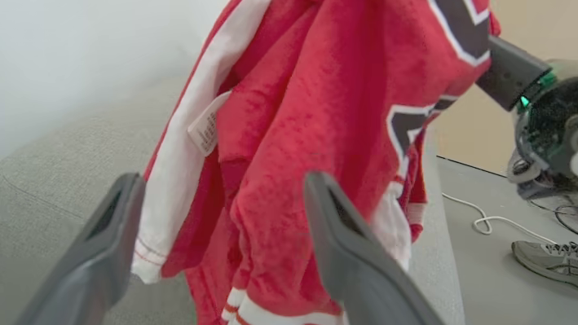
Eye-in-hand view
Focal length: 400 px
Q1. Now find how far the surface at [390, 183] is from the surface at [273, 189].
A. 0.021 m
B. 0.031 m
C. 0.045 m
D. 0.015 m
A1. C

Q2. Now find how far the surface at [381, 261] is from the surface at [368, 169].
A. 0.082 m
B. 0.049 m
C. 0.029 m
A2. A

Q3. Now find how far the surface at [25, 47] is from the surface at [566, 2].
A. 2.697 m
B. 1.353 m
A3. B

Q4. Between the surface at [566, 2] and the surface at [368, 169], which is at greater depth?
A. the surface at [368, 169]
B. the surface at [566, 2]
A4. B

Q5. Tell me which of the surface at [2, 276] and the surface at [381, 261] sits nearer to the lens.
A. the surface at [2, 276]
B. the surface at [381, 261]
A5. B

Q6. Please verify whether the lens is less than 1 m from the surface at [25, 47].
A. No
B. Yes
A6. B

